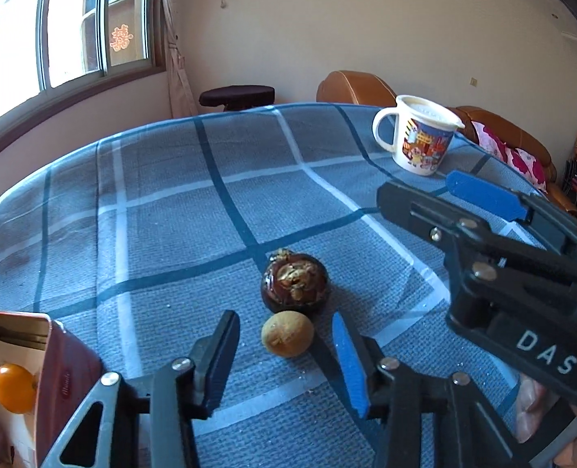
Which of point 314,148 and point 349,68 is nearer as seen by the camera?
point 314,148

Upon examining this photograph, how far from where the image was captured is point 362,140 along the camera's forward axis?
0.34 metres

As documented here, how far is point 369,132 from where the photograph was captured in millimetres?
344

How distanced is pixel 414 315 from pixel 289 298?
0.09 meters

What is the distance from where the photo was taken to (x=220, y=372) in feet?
0.26

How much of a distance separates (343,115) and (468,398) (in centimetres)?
36.8

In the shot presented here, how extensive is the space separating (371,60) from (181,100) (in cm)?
173.3

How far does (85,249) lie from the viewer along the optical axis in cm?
17.1

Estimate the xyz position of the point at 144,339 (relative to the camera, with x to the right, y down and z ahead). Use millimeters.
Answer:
(-87, 62, 122)

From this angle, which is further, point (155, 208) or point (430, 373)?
point (155, 208)

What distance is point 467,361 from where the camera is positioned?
11.8cm

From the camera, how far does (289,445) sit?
8.8cm

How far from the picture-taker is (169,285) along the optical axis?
156mm

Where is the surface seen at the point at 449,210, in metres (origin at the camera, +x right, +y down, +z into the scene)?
(0.059, -0.010, 0.077)

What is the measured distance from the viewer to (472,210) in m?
0.25

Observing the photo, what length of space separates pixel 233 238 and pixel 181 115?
2.22 meters

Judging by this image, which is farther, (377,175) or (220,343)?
(377,175)
